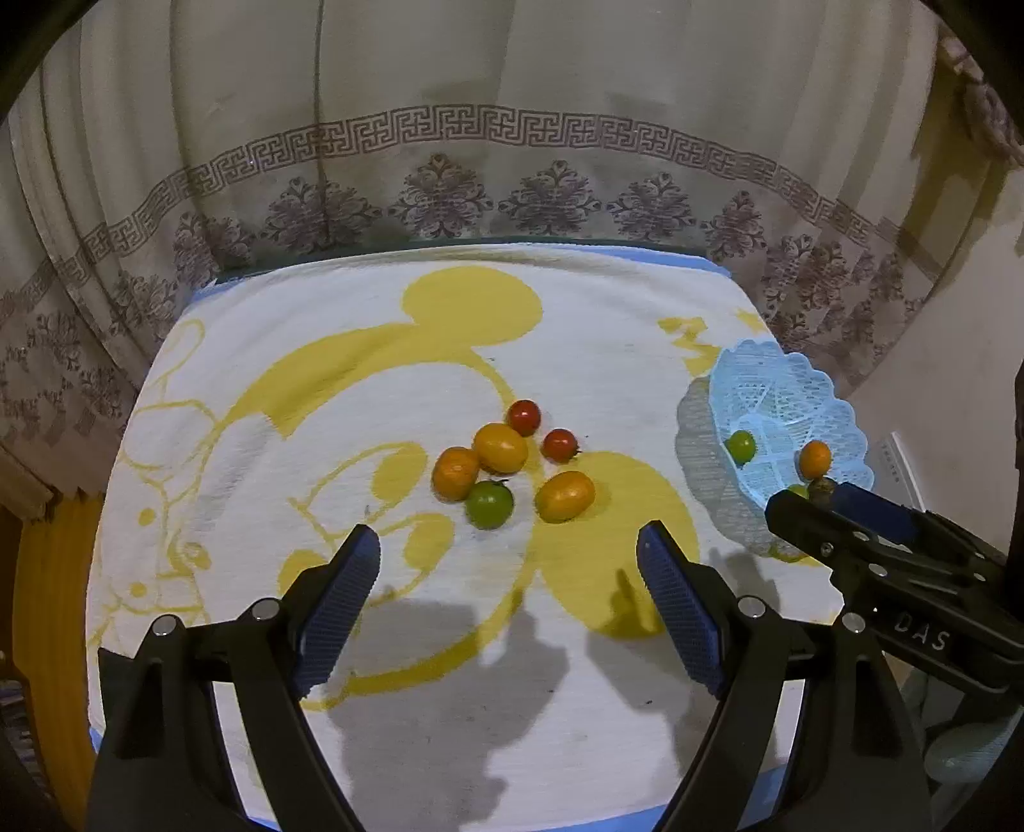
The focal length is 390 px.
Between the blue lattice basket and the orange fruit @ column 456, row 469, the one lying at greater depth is the blue lattice basket.
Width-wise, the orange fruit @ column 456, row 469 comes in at 3 centimeters.
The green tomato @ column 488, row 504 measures 3 centimeters across.
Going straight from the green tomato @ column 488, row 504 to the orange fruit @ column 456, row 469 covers 3 centimeters.
